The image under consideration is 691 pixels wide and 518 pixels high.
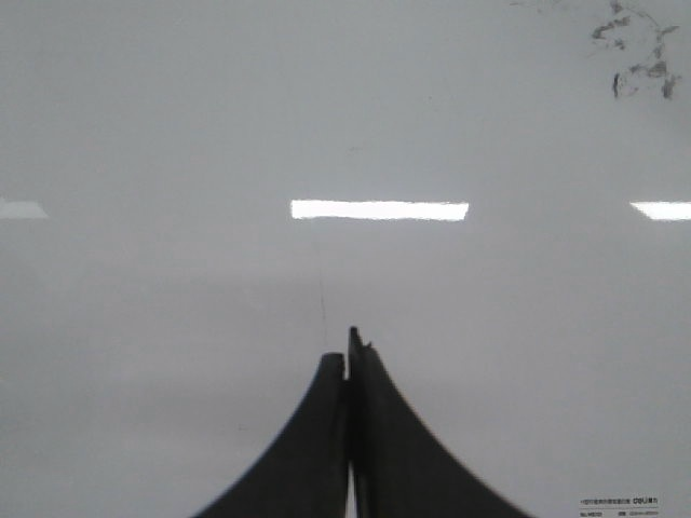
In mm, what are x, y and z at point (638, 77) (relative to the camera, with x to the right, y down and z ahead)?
(177, -101, 320)

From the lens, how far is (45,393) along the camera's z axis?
317 millimetres

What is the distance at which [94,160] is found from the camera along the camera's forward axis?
1.036 feet

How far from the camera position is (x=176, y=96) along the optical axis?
0.315 metres

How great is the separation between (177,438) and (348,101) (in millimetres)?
221

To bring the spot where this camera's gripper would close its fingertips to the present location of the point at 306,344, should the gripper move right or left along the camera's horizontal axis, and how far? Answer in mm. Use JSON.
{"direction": "left", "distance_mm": 24}

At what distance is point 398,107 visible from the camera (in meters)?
0.316

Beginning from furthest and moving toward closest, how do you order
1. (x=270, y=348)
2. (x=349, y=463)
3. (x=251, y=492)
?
(x=270, y=348) → (x=349, y=463) → (x=251, y=492)

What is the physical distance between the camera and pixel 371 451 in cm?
7.8

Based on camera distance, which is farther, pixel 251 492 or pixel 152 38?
pixel 152 38

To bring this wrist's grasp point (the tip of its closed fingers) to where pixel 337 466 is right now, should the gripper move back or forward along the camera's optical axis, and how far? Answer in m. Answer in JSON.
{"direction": "back", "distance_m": 0.042}

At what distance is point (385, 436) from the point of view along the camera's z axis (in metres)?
0.079

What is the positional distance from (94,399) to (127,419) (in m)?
0.023

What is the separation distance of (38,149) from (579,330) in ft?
1.103

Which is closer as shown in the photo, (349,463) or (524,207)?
(349,463)

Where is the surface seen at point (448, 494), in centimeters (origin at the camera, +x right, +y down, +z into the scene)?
(1.3, 3.0, 6.5)

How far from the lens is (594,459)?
314 mm

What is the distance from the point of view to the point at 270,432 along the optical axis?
311mm

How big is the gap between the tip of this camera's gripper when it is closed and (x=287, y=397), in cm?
20.6

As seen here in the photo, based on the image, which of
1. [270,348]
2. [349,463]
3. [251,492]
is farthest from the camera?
[270,348]

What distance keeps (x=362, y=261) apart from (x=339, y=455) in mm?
237

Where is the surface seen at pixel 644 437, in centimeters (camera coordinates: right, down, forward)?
(17.7, 11.2, 31.5)

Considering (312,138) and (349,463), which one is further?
(312,138)

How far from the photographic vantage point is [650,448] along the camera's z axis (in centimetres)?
31.5

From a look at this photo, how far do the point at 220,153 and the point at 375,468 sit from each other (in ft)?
0.873

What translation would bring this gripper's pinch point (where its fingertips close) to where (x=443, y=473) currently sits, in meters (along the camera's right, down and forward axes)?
(0.010, -0.002, -0.047)

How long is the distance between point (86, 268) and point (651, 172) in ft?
1.111
